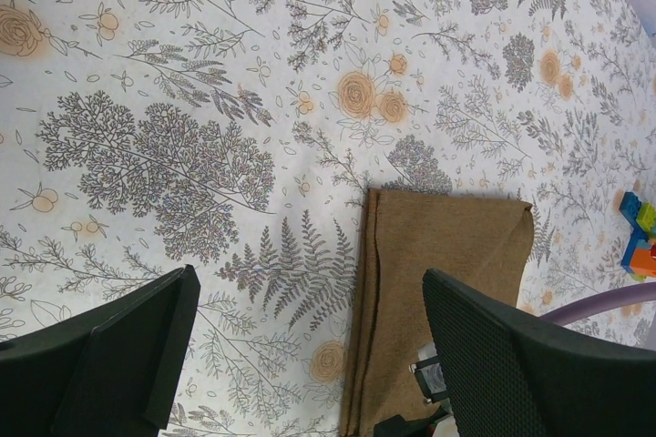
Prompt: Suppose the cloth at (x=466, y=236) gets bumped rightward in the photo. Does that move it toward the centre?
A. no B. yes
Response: A

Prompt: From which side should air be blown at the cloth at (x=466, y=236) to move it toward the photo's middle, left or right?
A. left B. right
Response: B

